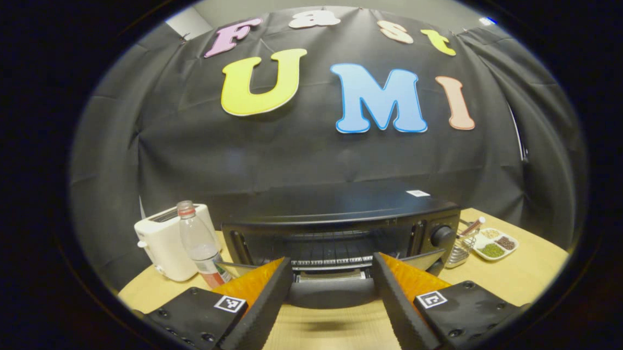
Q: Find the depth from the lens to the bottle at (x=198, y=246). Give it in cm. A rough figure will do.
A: 22 centimetres
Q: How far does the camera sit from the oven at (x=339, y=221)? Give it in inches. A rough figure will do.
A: 8 inches
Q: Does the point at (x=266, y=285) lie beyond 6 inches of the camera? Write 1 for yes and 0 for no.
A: 0
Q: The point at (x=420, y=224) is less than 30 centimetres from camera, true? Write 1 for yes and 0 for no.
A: 1
